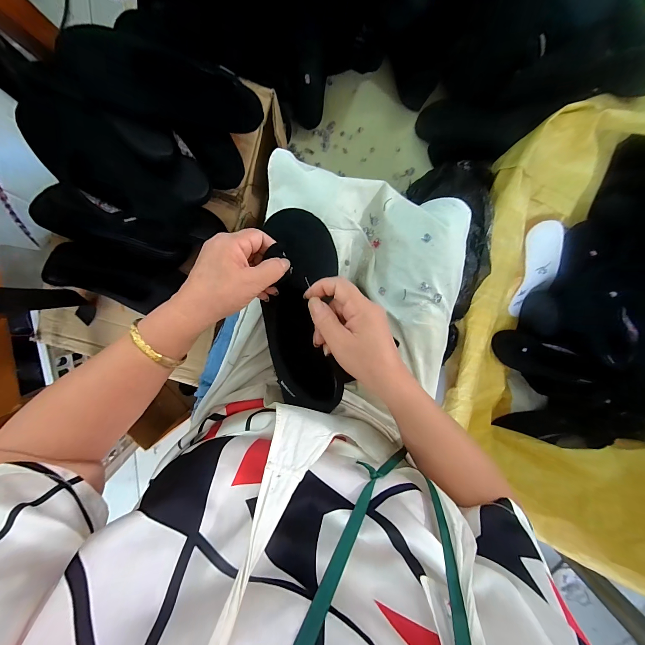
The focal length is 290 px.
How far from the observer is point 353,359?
0.935ft

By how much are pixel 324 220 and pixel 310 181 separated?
5.0 centimetres

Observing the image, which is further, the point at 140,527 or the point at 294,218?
the point at 294,218

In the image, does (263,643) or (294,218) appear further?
(294,218)

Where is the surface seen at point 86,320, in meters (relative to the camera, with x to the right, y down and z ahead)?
(-0.435, -0.004, 0.539)

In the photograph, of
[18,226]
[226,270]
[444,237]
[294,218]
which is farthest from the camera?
[18,226]

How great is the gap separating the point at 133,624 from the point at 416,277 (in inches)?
15.95

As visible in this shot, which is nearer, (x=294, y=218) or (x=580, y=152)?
(x=294, y=218)

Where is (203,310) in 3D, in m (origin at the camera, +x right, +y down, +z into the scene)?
(-0.109, -0.011, 0.267)

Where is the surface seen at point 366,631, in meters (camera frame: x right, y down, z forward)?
(0.024, 0.172, 0.163)

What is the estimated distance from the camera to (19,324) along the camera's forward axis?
60.9cm

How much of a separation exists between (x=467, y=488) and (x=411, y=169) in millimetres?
780

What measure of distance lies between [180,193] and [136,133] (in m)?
0.10

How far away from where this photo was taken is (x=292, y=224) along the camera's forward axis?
0.34m

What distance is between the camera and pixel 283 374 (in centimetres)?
33.5

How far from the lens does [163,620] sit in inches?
5.93

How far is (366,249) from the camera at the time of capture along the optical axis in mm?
447

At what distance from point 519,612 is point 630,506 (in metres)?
0.79

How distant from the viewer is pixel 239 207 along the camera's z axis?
21.36 inches

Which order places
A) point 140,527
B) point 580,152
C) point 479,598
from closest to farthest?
point 140,527 → point 479,598 → point 580,152

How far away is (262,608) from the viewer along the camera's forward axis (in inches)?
6.31

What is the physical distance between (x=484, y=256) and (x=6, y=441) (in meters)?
0.60

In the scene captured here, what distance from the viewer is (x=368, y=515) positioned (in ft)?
0.73
